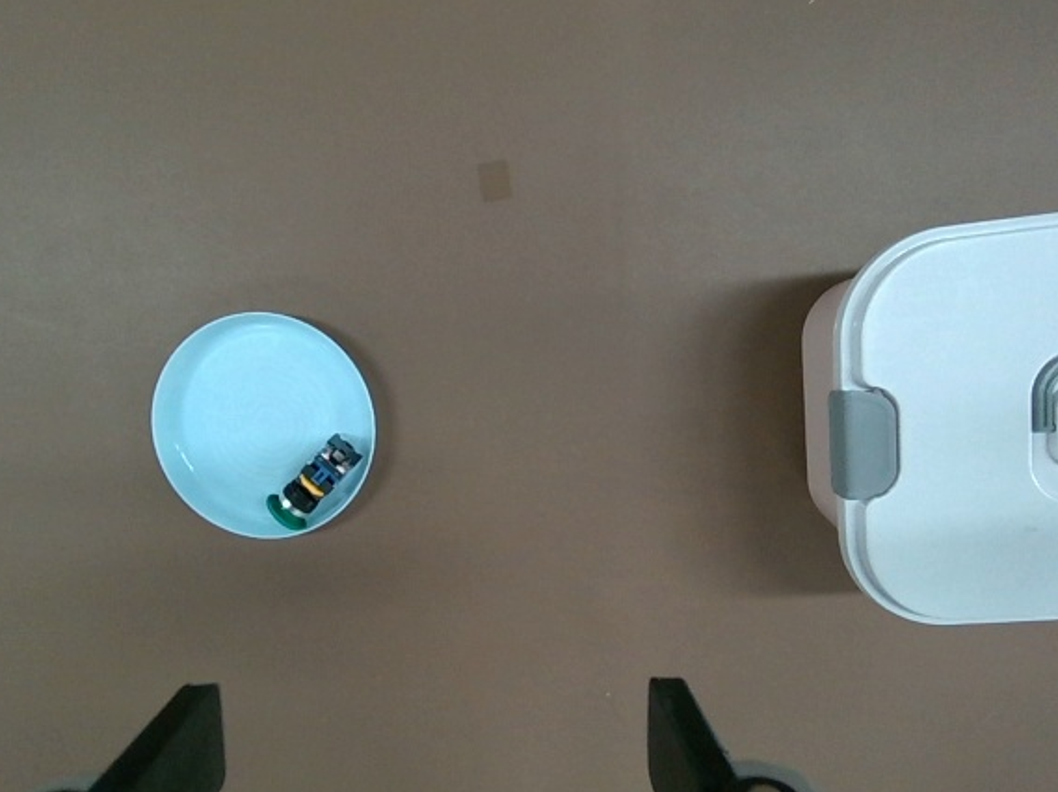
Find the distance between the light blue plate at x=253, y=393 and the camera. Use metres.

0.594 metres

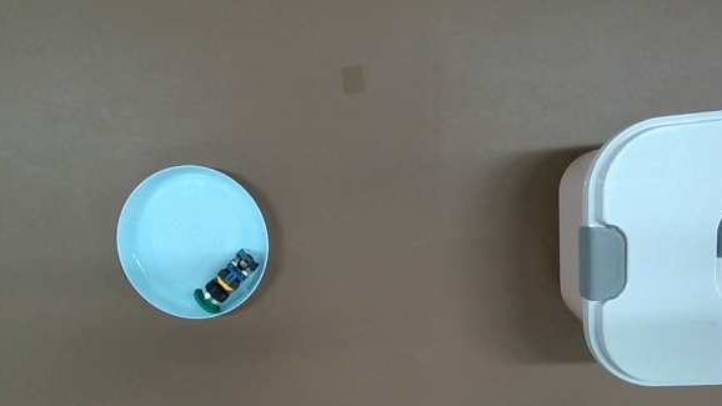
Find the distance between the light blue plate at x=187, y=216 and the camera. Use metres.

0.588 metres

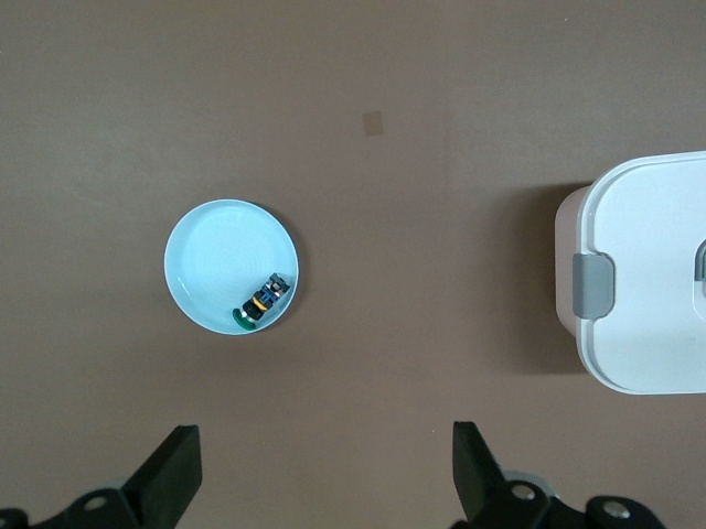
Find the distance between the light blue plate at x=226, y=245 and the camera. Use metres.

0.588 metres

